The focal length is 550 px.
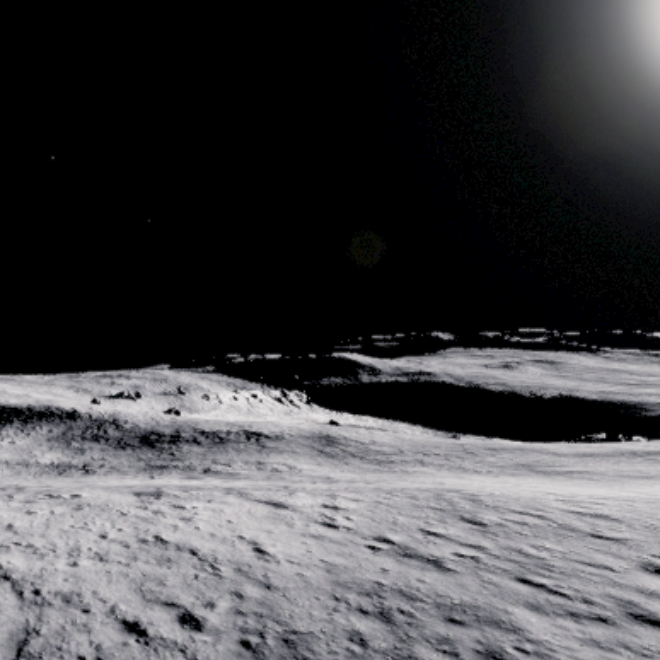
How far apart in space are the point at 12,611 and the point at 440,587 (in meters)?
8.79

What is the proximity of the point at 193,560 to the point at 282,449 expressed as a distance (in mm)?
46789

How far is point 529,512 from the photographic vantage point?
19.9 meters

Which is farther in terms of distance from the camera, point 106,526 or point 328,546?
point 106,526

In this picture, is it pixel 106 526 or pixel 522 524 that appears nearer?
pixel 106 526

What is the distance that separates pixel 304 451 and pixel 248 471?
1203cm

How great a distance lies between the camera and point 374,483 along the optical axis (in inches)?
1517

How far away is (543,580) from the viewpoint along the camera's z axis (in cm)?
1296

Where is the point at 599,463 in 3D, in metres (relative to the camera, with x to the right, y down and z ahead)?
(22.75, 11.68, 50.53)

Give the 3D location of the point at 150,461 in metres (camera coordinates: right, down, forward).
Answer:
(-18.51, 13.67, 54.08)

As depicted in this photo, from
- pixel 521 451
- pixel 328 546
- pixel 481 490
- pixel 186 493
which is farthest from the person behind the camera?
pixel 521 451

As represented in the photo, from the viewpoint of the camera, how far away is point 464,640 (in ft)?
33.4

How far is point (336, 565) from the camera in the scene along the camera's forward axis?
13.3 meters

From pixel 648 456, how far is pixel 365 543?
48338 millimetres

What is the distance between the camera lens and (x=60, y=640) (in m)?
9.27

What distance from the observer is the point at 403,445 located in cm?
6350

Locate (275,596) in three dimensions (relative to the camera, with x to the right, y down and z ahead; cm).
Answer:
(-122, 560, 1144)

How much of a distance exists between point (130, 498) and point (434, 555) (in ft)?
39.9

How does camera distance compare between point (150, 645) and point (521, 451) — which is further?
point (521, 451)

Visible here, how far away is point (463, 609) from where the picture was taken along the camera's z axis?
11.3 metres

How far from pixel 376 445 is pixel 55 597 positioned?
53858mm

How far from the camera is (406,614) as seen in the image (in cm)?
1099

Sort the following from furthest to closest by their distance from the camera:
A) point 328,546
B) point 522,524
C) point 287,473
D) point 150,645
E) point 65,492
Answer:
point 287,473
point 65,492
point 522,524
point 328,546
point 150,645
